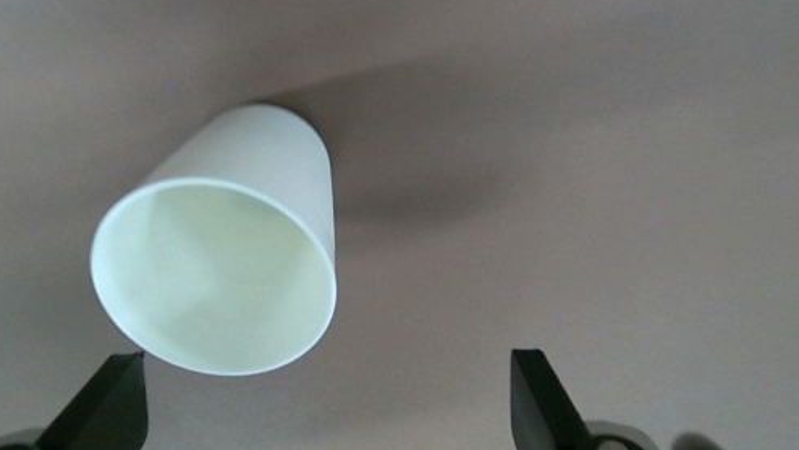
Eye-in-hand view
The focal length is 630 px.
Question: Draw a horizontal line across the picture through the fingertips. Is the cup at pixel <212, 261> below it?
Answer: No

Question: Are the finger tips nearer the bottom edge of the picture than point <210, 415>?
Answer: No

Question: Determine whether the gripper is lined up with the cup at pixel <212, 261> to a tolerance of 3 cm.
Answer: No

